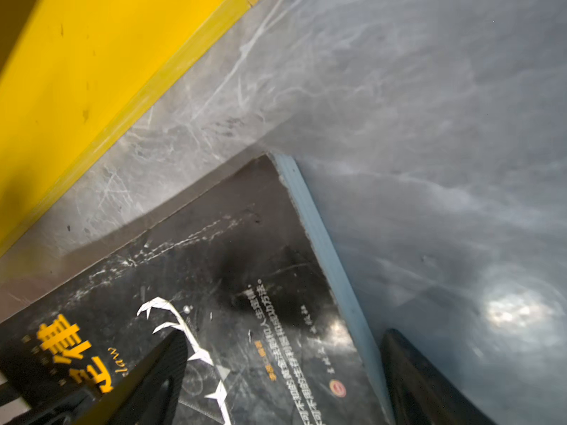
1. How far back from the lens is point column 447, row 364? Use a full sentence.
The estimated depth of point column 447, row 364 from the camera is 90 millimetres.
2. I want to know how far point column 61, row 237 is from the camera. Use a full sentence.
Measured from the camera, point column 61, row 237 is 197 millimetres away.
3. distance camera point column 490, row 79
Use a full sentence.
From where the picture was taken, point column 490, row 79 is about 76 millimetres away.
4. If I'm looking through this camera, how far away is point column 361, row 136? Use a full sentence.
The depth at point column 361, row 136 is 93 millimetres.
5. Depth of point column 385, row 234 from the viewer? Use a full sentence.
From where the picture was taken, point column 385, row 234 is about 94 millimetres away.
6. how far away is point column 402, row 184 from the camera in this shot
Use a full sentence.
From the look of it, point column 402, row 184 is 89 millimetres from the camera.
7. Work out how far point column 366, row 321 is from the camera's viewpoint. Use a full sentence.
Point column 366, row 321 lies at roughly 100 millimetres from the camera.
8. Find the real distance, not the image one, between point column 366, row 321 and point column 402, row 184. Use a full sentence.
The straight-line distance between point column 366, row 321 and point column 402, row 184 is 54 millimetres.
